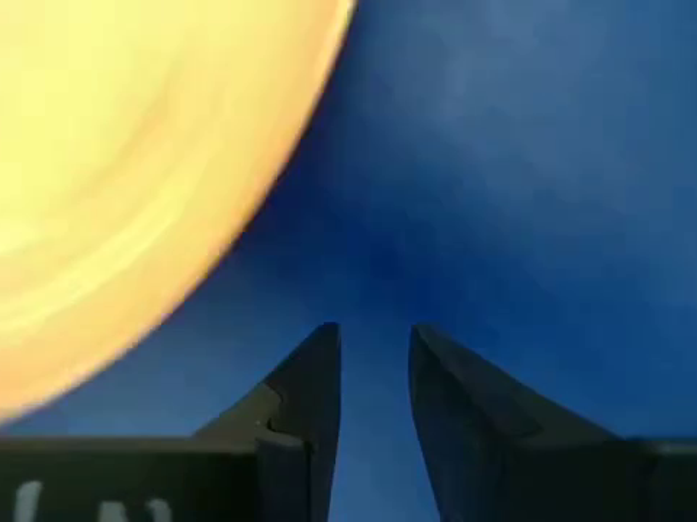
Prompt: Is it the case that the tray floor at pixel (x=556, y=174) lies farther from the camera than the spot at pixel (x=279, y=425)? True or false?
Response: true

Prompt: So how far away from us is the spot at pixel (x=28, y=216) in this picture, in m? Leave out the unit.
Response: 0.132

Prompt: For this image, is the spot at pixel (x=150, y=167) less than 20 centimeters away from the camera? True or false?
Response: true

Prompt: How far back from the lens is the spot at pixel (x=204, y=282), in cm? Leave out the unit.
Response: 13.7

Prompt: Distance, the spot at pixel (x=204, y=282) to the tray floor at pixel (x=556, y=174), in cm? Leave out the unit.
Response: 10.0

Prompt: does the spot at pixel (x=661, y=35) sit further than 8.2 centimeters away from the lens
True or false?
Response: true

